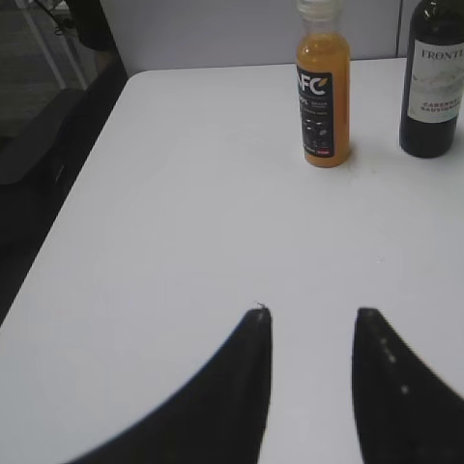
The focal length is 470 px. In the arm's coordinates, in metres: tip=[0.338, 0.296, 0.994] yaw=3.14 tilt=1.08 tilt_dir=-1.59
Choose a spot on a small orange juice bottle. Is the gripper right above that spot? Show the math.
Small orange juice bottle: pixel (325, 92)
Spot straight below the gripper: below the image
Offset right in the image ≈ 0.021 m
Offset up in the image ≈ 0.339 m
Image right, in the arm's axes = (cos(yaw), sin(yaw)) = (cos(3.14), sin(3.14)) = (-1.000, 0.002)
Image up, in the arm's axes = (-sin(yaw), cos(yaw)) = (-0.002, -1.000)
Move = offset right × image right + offset up × image up = 0.021 × (-1.000, 0.002) + 0.339 × (-0.002, -1.000) = (-0.022, -0.339) m
Target = tip + move = (0.338, 0.296) + (-0.022, -0.339) = (0.316, -0.043) m
Distance to move = √((-0.022)² + (-0.339)²) = 0.340 m
Lined up (within 0.02 m)? 0.340 ≥ 0.02, so no
